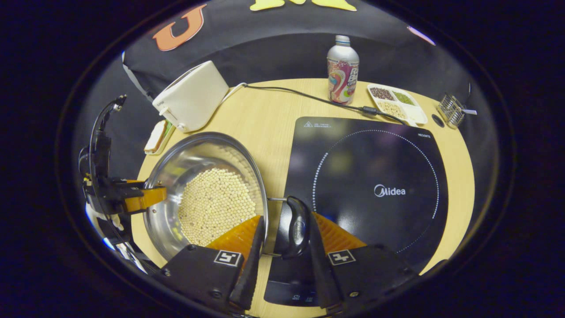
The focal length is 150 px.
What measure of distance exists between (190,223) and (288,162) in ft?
0.708

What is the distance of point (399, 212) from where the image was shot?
12.4 centimetres

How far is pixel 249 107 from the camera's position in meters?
0.349

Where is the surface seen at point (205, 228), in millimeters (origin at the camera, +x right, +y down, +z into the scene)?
(-126, 120, 181)

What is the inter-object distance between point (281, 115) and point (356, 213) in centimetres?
26.4

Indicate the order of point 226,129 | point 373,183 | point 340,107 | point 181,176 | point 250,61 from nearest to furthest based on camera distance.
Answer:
point 373,183, point 181,176, point 340,107, point 226,129, point 250,61

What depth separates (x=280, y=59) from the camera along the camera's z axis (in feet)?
1.243

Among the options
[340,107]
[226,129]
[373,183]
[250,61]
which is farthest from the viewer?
[250,61]

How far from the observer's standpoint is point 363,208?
0.145 m

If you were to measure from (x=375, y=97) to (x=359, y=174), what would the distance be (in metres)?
0.270

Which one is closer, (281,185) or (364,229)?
(364,229)

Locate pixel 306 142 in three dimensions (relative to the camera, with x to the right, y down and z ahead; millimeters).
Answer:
(36, -35, 213)

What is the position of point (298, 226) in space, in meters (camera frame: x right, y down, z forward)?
(0.013, 0.067, 0.119)

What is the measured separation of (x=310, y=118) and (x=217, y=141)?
159mm

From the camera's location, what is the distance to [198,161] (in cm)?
21.8

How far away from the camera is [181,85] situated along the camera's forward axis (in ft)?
0.704

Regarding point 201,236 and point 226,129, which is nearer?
point 201,236

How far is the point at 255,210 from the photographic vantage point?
18.4 centimetres

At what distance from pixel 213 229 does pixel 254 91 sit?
1.409 ft

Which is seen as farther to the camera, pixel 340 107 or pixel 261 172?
pixel 340 107

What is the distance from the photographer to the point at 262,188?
5.53 inches

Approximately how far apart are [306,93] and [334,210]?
32.4 cm

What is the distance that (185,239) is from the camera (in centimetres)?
16.7
